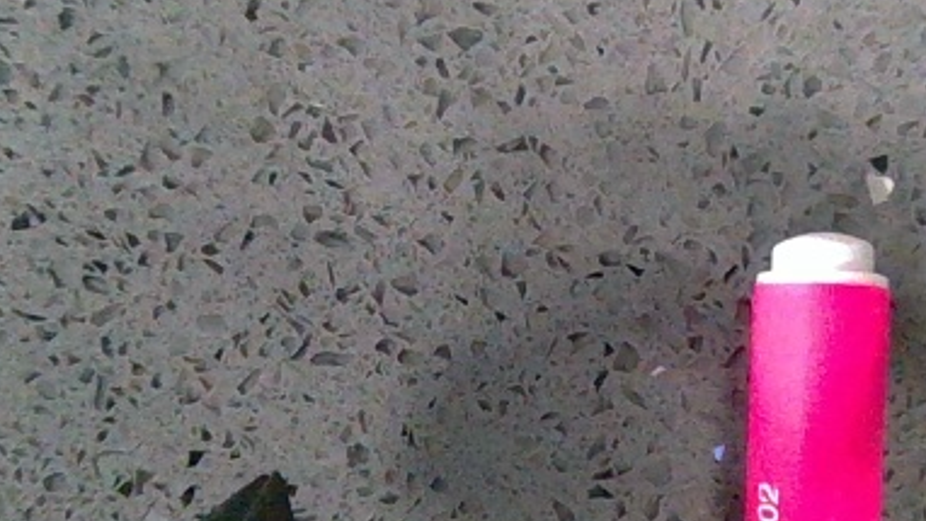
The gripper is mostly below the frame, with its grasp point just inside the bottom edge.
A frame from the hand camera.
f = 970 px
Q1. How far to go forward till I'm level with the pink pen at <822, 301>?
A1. 1.1 cm

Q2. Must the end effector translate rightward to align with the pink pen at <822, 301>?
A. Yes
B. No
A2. A. Yes

